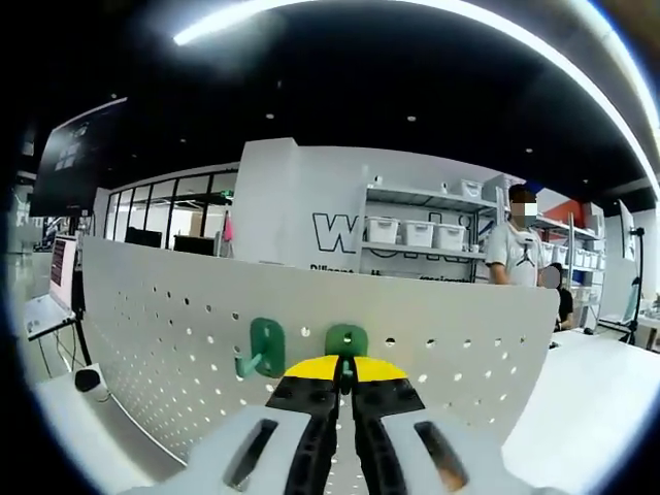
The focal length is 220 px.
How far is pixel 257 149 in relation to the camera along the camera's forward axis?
2.536 metres

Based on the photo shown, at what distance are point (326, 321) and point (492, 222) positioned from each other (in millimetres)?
2914

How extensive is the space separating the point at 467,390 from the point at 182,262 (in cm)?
23.3

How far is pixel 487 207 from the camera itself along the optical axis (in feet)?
6.543

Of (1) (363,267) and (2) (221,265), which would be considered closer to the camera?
(2) (221,265)

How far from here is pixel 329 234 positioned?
2.486 meters

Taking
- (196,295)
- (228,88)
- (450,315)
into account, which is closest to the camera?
(450,315)

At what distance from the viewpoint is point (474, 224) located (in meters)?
2.328

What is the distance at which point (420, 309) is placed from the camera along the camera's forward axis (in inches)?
4.61

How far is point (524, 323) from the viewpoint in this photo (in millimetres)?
108

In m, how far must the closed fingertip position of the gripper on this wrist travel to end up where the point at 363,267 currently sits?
2.253

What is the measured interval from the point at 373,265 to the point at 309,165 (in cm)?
145.2

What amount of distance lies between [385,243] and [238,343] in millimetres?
1919

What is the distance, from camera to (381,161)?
2.486 meters

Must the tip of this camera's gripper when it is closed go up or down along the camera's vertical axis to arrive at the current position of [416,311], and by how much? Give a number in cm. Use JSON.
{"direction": "up", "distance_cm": 2.1}

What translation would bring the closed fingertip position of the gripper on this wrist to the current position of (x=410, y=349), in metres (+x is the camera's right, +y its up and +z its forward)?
(0.030, -0.002, -0.010)

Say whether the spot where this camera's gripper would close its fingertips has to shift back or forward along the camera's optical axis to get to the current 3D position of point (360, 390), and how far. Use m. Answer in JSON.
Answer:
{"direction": "back", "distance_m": 0.055}

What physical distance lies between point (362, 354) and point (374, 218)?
6.264ft

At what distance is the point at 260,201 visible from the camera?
8.161ft

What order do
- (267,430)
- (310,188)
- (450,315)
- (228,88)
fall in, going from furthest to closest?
(310,188), (228,88), (450,315), (267,430)

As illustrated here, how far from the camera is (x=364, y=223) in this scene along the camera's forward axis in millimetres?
2080

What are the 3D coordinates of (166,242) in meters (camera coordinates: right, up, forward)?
(-3.586, 0.208, 3.385)

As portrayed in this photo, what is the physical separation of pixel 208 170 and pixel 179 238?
1.340 metres

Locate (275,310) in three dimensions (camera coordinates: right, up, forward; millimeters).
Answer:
(-41, -36, 127)

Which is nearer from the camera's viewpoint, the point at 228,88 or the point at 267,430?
the point at 267,430

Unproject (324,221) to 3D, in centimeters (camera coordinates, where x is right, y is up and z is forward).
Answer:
(-20.6, 36.7, 249.6)

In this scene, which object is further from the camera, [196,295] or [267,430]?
[196,295]
